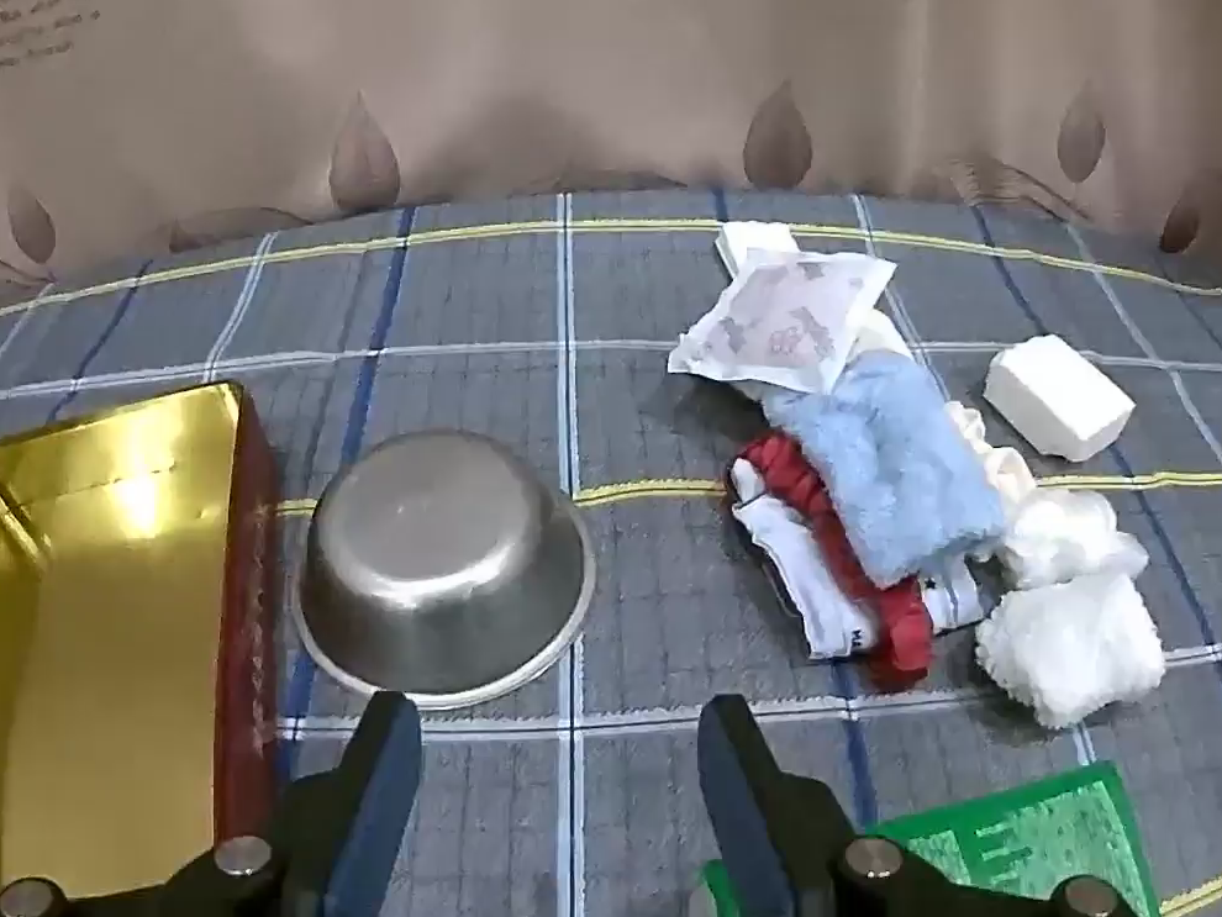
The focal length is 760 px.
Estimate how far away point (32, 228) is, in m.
0.47
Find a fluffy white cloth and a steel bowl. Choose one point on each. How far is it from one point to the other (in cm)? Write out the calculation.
Fluffy white cloth: at (1070, 649), depth ≈ 22.9 cm
Steel bowl: at (447, 575), depth ≈ 26.4 cm
Difference across the image ≈ 23.0 cm
Depth difference = 26.4 - 22.9 = 3.5 cm
Distance = √(difference across the image² + depth difference²) = √(23.0² + 3.5²) = 23.3 cm
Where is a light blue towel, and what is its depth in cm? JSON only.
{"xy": [891, 470], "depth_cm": 26.8}
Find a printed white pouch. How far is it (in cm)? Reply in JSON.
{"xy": [786, 322], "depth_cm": 31.3}
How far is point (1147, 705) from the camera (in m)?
0.24
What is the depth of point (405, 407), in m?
0.38
